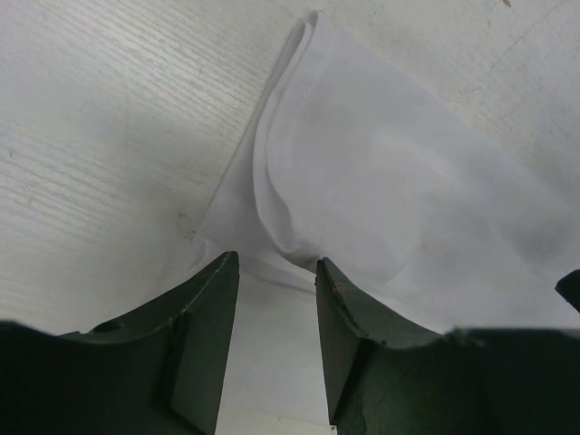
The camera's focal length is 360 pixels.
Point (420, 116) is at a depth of 0.213 meters.
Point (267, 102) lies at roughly 0.180 meters from the camera.
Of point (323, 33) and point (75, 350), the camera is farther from point (323, 33).
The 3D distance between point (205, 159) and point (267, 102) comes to 0.042 meters.
